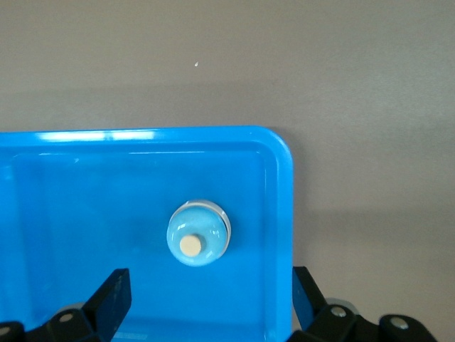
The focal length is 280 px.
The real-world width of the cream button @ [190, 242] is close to 1.9 centimetres.
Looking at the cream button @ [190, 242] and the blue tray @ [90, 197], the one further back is the blue tray.
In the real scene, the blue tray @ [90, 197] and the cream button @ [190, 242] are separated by 13.2 centimetres, point to point.
